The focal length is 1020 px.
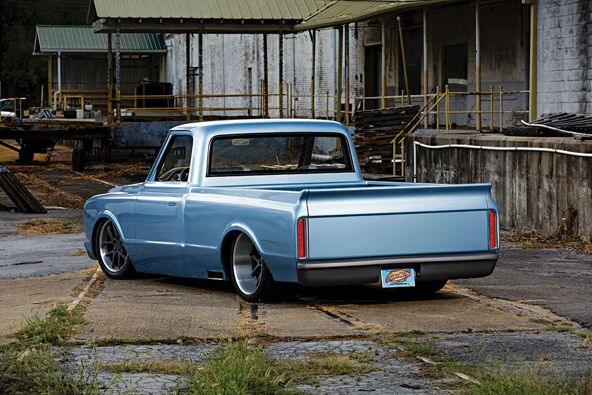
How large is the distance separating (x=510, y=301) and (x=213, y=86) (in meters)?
42.6

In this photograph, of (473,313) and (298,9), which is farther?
(298,9)

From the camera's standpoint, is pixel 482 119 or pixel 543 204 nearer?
pixel 543 204

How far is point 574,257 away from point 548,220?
1.98 meters

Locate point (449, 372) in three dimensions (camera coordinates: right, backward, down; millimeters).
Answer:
(919, -6117, 1043)

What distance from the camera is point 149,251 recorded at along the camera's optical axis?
32.7 ft

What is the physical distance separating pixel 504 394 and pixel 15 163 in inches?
1297

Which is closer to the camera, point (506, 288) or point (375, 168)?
point (506, 288)

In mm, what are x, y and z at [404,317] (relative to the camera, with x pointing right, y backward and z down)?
(863, -8102, 948)

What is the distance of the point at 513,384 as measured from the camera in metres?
5.43

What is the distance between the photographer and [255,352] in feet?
20.7

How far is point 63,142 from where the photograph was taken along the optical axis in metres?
53.5

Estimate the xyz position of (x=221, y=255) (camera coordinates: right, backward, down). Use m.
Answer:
(-0.65, -8.97, 0.51)

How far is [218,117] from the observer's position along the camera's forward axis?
3738 cm

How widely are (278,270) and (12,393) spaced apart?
3052 mm

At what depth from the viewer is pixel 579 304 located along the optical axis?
891 cm

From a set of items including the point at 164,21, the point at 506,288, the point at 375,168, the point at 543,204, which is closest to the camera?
the point at 506,288

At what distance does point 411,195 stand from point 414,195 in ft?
0.08

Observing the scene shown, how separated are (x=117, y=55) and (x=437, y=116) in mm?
14587

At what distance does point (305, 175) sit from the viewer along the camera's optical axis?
396 inches

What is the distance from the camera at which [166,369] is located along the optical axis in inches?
243

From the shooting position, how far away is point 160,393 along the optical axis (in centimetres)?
558

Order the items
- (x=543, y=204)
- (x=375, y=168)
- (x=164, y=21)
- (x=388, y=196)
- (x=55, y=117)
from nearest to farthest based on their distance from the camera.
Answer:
(x=388, y=196) < (x=543, y=204) < (x=375, y=168) < (x=164, y=21) < (x=55, y=117)
